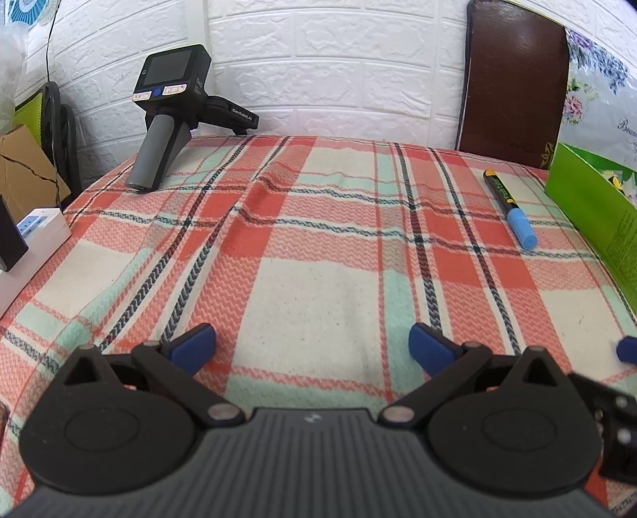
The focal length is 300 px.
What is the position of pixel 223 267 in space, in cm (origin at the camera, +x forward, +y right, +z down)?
(18.4, -5.5, 0.7)

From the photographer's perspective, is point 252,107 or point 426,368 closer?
point 426,368

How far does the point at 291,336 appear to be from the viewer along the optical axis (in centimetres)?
14.7

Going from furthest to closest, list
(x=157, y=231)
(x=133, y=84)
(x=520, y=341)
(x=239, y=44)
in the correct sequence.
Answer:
1. (x=133, y=84)
2. (x=239, y=44)
3. (x=157, y=231)
4. (x=520, y=341)

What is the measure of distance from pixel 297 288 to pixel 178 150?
0.258m

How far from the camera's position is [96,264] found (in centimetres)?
19.1

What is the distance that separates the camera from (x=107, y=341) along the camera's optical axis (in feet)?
0.457

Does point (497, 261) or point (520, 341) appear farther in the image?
point (497, 261)

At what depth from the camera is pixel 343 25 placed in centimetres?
30.2

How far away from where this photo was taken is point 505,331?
0.468 ft

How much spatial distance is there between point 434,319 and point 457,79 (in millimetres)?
355

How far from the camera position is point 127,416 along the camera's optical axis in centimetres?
5.1

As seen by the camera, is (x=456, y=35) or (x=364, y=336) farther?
(x=456, y=35)

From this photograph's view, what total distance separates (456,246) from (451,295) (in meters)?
0.053

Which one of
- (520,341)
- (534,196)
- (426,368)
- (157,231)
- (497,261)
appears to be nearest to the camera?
(426,368)

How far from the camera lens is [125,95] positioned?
0.381 metres

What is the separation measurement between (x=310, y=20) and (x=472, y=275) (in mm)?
364

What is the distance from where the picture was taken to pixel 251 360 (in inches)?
5.33

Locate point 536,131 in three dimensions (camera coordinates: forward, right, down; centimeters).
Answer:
(31.9, 33.6, -18.7)

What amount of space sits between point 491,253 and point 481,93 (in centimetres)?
27.2

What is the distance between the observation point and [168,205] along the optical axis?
246 millimetres

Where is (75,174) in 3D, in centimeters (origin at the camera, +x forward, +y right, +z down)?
(39.6, -42.2, -14.8)

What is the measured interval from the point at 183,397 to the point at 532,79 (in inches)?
19.46
